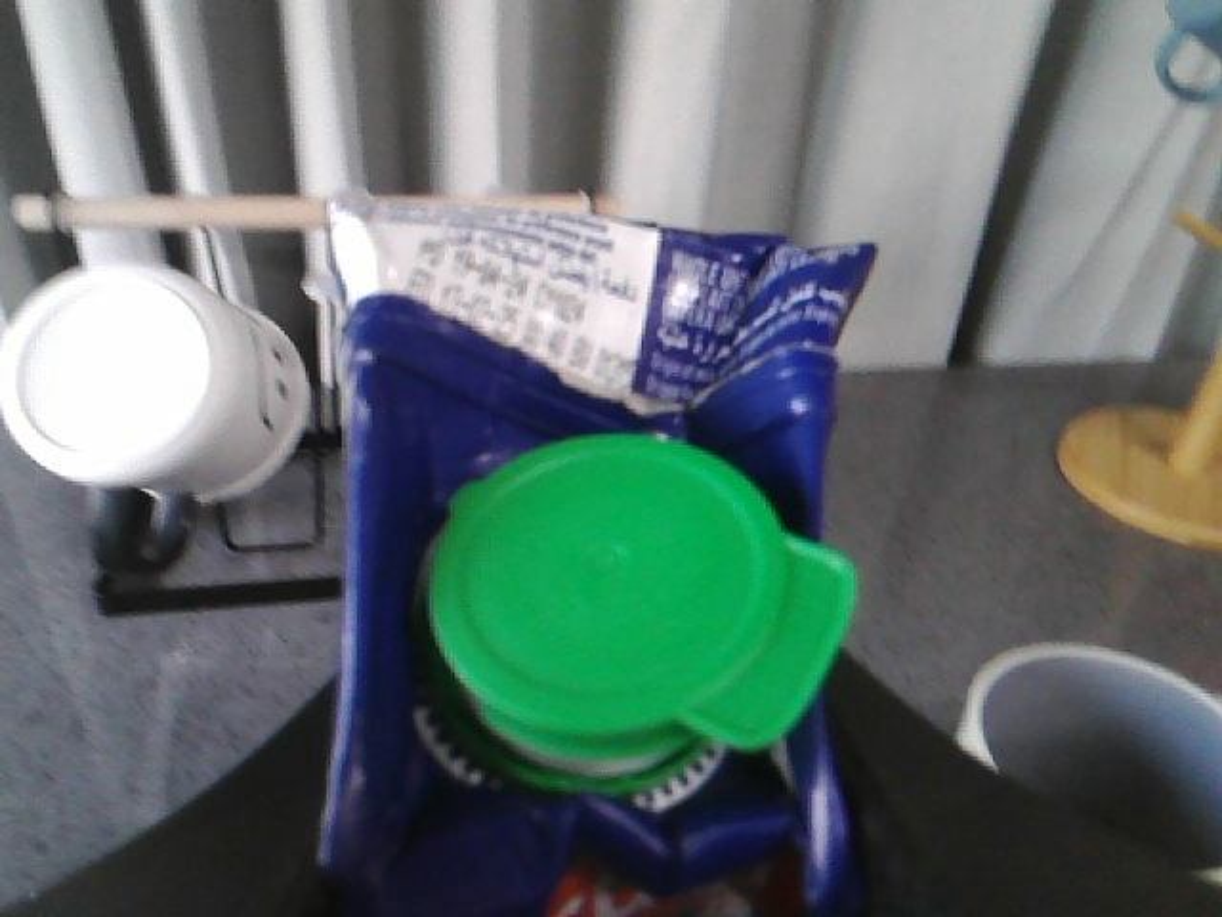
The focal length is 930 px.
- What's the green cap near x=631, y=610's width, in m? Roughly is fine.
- That'd be about 0.03 m.
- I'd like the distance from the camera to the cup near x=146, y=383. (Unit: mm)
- Estimated at 345 mm.
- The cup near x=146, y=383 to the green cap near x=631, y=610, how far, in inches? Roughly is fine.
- 13 in or so.
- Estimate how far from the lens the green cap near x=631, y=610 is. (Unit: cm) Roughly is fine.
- Estimated at 7 cm.
